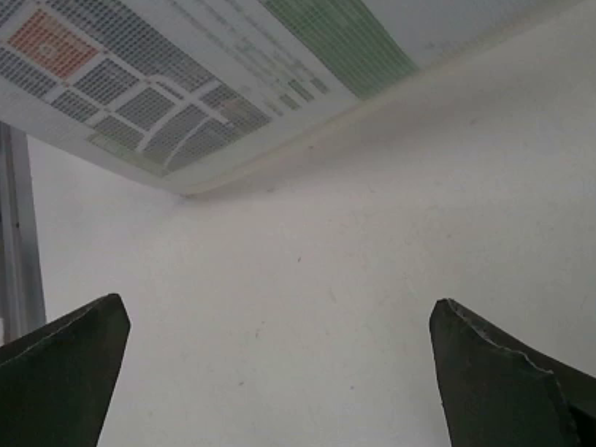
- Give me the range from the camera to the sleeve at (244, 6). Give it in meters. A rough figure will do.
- 0.28 meters
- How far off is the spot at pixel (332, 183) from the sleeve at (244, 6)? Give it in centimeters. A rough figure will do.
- 16 centimeters
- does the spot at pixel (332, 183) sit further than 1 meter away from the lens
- no
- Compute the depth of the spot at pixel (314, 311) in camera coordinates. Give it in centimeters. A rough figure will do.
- 36 centimeters
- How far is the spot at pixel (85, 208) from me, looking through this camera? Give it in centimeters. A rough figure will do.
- 50 centimeters
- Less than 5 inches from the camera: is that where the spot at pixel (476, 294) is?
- no
